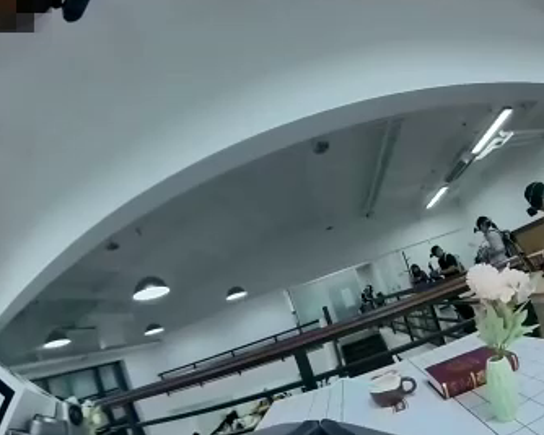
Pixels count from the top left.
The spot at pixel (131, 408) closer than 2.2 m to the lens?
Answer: yes
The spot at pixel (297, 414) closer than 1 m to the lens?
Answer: yes
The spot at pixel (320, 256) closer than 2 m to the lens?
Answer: no
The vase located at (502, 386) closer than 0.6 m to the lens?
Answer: yes
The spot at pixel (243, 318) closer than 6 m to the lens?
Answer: yes
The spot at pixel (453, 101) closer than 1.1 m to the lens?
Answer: no
